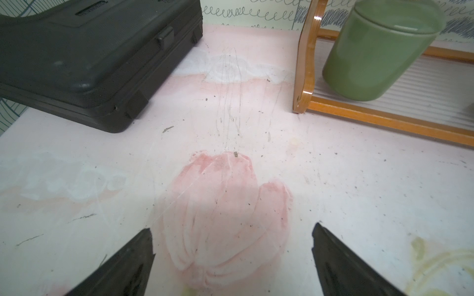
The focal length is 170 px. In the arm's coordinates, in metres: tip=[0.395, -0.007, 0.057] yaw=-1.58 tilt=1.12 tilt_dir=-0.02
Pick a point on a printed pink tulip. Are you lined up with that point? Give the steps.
Printed pink tulip: pixel (226, 217)
Where the gripper would land, going straight down: (232, 248)
Gap right in the image ≈ -0.005 m
Gap up in the image ≈ 0.021 m
Image right, in the arm's axes = (cos(yaw), sin(yaw)) = (cos(-1.58), sin(-1.58)) = (-0.009, -1.000)
Image up, in the arm's axes = (-sin(yaw), cos(yaw)) = (1.000, -0.009)
Move = gap right · image right + gap up · image up = -0.005 · (-0.009, -1.000) + 0.021 · (1.000, -0.009) = (0.021, 0.005) m
Goal = tip + move = (0.395, -0.007) + (0.021, 0.005) = (0.416, -0.002) m
Distance to move = √(0.021² + 0.005²) = 0.022 m
Lined up (within 0.02 m)? 0.022 ≥ 0.02, so no
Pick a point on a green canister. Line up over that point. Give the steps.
Green canister: pixel (389, 31)
Where the gripper would land, going straight down: (232, 248)
Gap right in the image ≈ 0.129 m
Gap up in the image ≈ 0.136 m
Image right, in the arm's axes = (cos(yaw), sin(yaw)) = (cos(-1.58), sin(-1.58)) = (-0.009, -1.000)
Image up, in the arm's axes = (-sin(yaw), cos(yaw)) = (1.000, -0.009)
Move = gap right · image right + gap up · image up = 0.129 · (-0.009, -1.000) + 0.136 · (1.000, -0.009) = (0.135, -0.130) m
Goal = tip + move = (0.395, -0.007) + (0.135, -0.130) = (0.530, -0.137) m
Distance to move = √(0.135² + (-0.130)²) = 0.187 m
Lined up before the move (within 0.02 m)? 0.187 ≥ 0.02, so no
